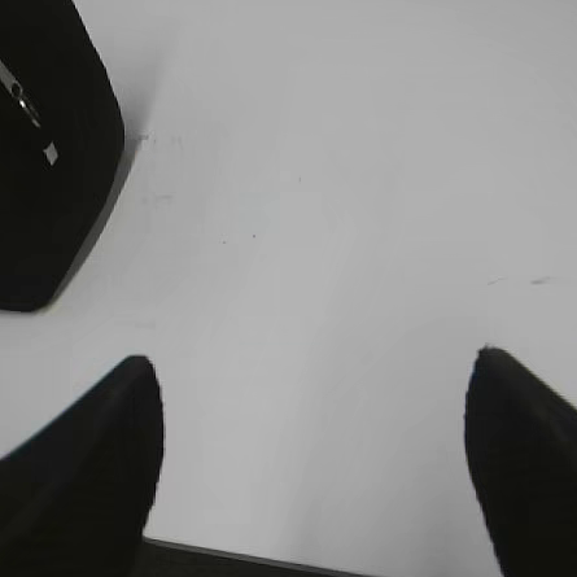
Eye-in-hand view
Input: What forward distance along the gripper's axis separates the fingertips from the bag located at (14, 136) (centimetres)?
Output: The remaining forward travel before the fingers are even with the bag located at (14, 136) is 24.9 cm.
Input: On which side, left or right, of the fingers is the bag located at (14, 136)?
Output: Relative to my fingers, the bag located at (14, 136) is on my left.
